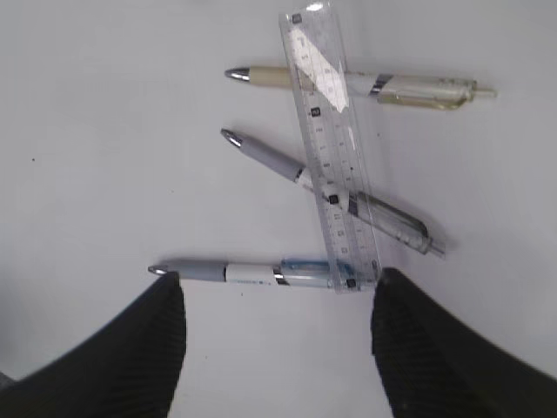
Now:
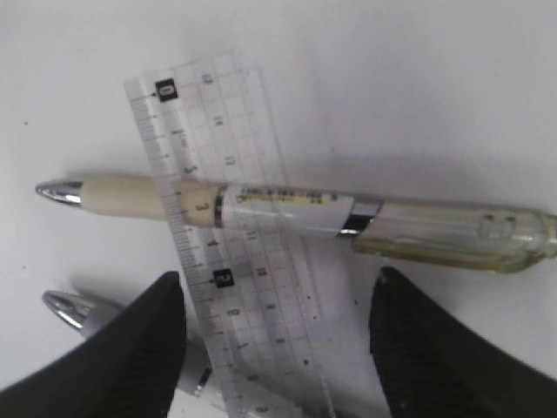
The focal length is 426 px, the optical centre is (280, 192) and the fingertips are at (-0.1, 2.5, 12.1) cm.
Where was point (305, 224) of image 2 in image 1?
[356, 86]
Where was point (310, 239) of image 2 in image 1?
[357, 96]
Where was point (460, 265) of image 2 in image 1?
[428, 106]
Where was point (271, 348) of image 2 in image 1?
[337, 149]
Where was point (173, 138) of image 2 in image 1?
[297, 42]
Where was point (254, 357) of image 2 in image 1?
[327, 153]
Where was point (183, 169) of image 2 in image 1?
[301, 57]
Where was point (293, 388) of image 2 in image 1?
[346, 170]
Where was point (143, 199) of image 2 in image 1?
[280, 74]
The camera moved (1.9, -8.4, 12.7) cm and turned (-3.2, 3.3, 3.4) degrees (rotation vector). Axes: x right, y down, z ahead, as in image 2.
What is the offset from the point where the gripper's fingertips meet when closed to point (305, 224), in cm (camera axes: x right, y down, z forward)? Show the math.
Same point in image 1: (356, 86)
Lens distortion: small
With the camera's turn undone = (356, 86) rotated by (3.2, -3.3, -3.4) degrees = (325, 58)
Shift in y = 58 - 224 = -166 px
Pixels from centre = 58 - 192 = -134 px
Depth = (focal length * move down - pixels from centre * move ahead) / shift = (426 * (-8.4) - (-134) * 12.7) / (-166) = (-3578.4 - (-1701.8)) / (-166) = -1876.6 / (-166) = 11.3 cm
Right of the camera = (x - centre x) * depth / focal length = (305 - 280) * 11.3 / 426 = 0.7 cm
Down from the camera = (y - centre y) * depth / focal length = (224 - 192) * 11.3 / 426 = 0.8 cm
From the fingertips = (right, down, depth) - fingertips = (0.7, 0.8, 11.3) - (-0.1, 2.5, 12.1) = (0.8, -1.7, -0.8) cm
Between the fingers? no
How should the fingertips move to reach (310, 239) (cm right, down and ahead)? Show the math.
Same point in image 1: (357, 96)
Lens distortion: small
With the camera's turn undone = (357, 96) rotated by (3.2, -3.3, -3.4) degrees = (326, 68)
Shift in y = 68 - 239 = -171 px
Pixels from centre = 68 - 192 = -124 px
Depth = (focal length * move down - pixels from centre * move ahead) / shift = (426 * (-8.4) - (-124) * 12.7) / (-171) = (-3578.4 - (-1574.8)) / (-171) = -2003.6 / (-171) = 11.7 cm
Right of the camera = (x - centre x) * depth / focal length = (310 - 280) * 11.7 / 426 = 0.8 cm
Down from the camera = (y - centre y) * depth / focal length = (239 - 192) * 11.7 / 426 = 1.3 cm
From the fingertips = (right, down, depth) - fingertips = (0.8, 1.3, 11.7) - (-0.1, 2.5, 12.1) = (0.9, -1.2, -0.4) cm
Between the fingers? maybe
